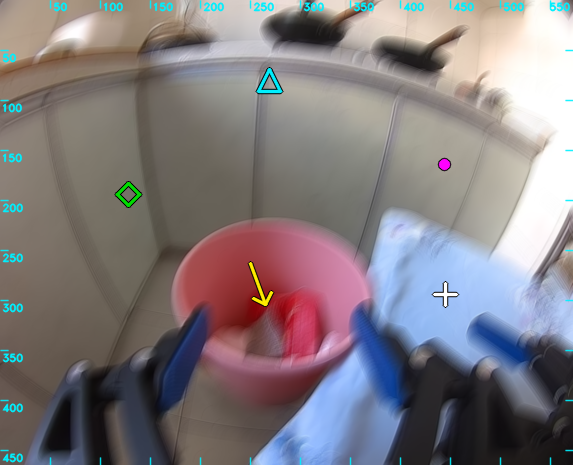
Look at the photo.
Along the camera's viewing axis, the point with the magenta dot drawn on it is 70.2 cm out.
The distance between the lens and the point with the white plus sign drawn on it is 28.4 cm.
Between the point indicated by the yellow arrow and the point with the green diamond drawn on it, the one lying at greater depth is the point with the green diamond drawn on it.
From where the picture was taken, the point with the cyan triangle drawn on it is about 58.0 cm away.
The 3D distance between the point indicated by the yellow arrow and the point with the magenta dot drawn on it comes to 74.8 cm.
